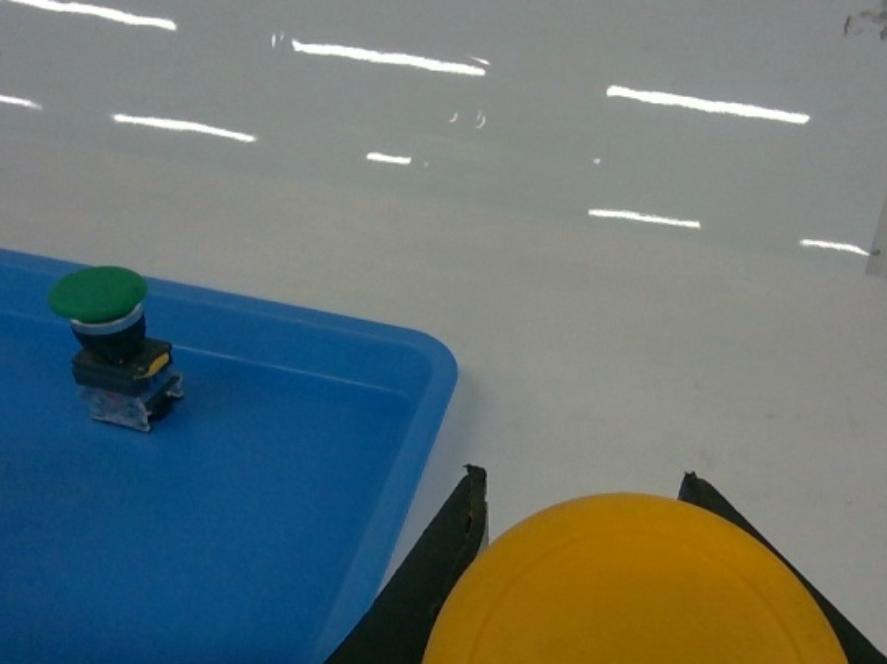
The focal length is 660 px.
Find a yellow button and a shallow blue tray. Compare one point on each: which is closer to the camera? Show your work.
Yellow button: pixel (625, 610), depth ~ 6.4 cm
Shallow blue tray: pixel (181, 566), depth ~ 27.3 cm
Comparison: 6.4 < 27.3
Answer: yellow button
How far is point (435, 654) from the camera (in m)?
0.063
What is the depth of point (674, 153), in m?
0.558
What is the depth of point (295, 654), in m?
0.250
